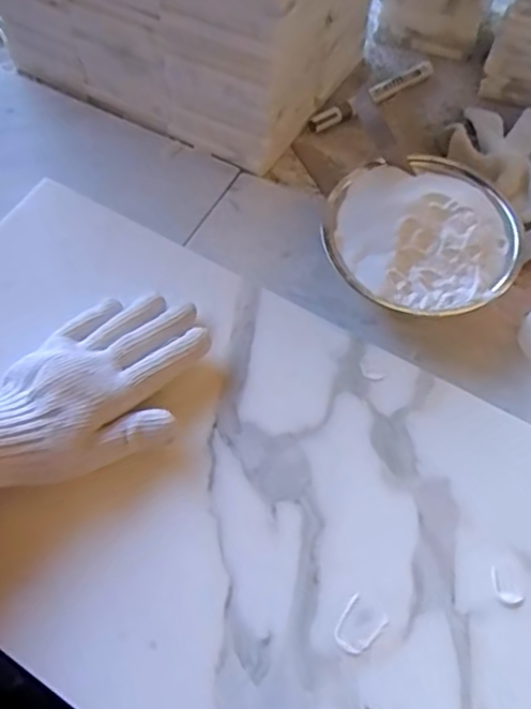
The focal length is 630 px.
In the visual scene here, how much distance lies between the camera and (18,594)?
0.397m

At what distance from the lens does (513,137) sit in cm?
56.9

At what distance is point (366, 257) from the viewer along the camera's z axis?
47.5 cm

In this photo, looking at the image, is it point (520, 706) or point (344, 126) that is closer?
point (520, 706)

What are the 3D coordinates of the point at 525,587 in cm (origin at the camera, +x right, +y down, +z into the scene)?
(16.2, 14.6, 39.8)

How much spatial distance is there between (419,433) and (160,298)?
0.215 m

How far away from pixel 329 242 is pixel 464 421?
166 mm

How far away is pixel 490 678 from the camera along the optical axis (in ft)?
1.231

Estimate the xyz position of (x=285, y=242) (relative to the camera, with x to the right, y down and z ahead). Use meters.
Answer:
(0.016, -0.094, 0.526)

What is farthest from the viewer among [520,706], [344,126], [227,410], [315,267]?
[344,126]

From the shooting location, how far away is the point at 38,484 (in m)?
0.408

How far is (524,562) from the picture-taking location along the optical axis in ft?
1.329

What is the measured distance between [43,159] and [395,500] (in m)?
0.443

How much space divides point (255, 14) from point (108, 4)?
0.490ft

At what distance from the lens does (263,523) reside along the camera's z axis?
41.6cm

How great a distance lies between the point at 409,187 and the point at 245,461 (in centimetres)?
24.9

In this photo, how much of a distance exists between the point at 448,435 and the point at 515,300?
0.142 meters

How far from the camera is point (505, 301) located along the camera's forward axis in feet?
1.670

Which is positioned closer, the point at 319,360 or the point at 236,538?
the point at 236,538

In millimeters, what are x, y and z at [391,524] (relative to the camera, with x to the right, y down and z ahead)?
(82, 112, 415)

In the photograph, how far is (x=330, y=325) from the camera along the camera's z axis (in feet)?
1.597

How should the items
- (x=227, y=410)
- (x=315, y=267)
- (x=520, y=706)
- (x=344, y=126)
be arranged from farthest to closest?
(x=344, y=126) > (x=315, y=267) > (x=227, y=410) > (x=520, y=706)

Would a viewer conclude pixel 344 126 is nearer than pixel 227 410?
No
